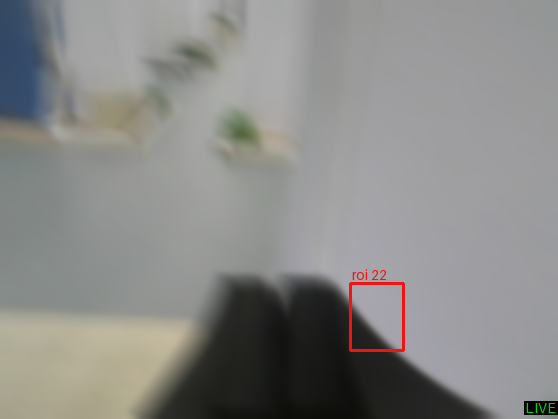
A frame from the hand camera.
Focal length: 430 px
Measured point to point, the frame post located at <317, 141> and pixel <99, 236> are 61.3 inches apart.
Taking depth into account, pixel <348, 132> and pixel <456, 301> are 11.1 inches apart.
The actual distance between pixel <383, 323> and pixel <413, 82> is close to 12.8 inches.
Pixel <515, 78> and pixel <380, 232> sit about 9.0 inches from each other.
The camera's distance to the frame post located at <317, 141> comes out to 19.5 inches.
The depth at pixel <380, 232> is 21.6 inches.
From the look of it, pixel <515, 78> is 18.7 inches from the camera.
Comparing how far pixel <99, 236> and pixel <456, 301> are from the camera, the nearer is pixel <456, 301>.
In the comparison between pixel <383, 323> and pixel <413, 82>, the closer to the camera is pixel <413, 82>.
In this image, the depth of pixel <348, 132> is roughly 19.6 inches.
